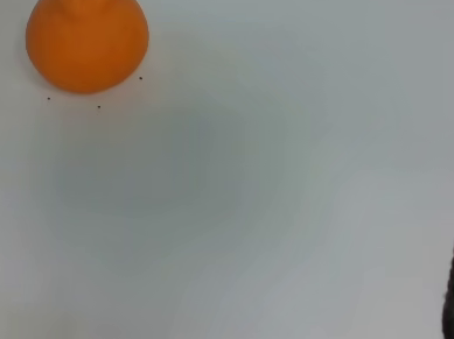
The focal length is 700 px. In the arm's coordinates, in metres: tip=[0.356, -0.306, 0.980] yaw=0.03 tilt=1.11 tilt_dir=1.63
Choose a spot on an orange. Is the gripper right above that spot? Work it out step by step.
Orange: pixel (86, 33)
Where the gripper would land: below the image
Gap right in the image ≈ -0.060 m
Gap up in the image ≈ 0.269 m
Image right, in the arm's axes = (cos(yaw), sin(yaw)) = (cos(0.03), sin(0.03)) = (1.000, 0.030)
Image up, in the arm's axes = (-sin(yaw), cos(yaw)) = (-0.030, 1.000)
Move = gap right × image right + gap up × image up = -0.060 × (1.000, 0.030) + 0.269 × (-0.030, 1.000) = (-0.068, 0.267) m
Target = tip + move = (0.356, -0.306) + (-0.068, 0.267) = (0.288, -0.039) m
Distance to move = √((-0.068)² + 0.267²) = 0.276 m
Lined up (within 0.02 m)? 0.276 ≥ 0.02, so no
